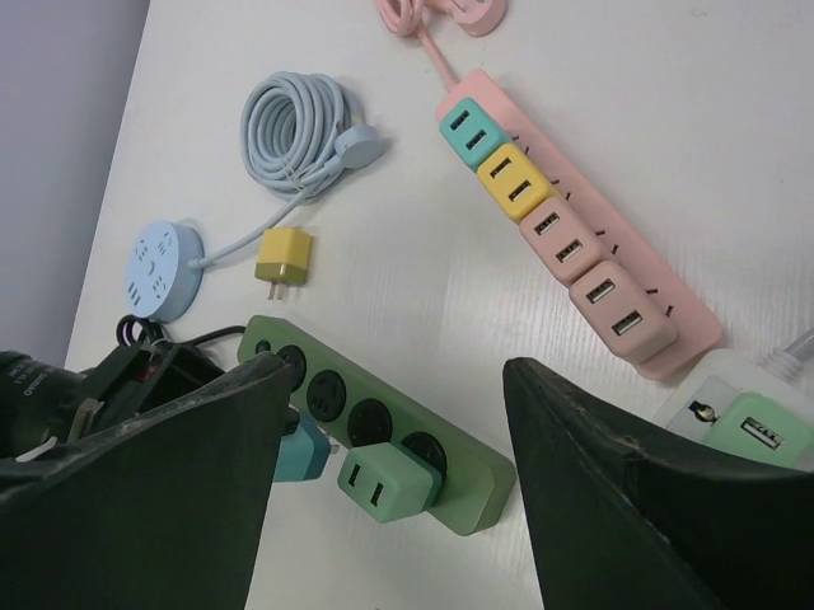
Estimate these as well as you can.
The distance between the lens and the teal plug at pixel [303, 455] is 0.281 metres.
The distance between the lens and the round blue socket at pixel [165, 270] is 0.509 metres.
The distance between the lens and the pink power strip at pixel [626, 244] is 0.260 metres.
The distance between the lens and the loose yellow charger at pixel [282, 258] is 0.414 metres.
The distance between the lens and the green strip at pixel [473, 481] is 0.282 metres.
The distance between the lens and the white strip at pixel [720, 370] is 0.226 metres.
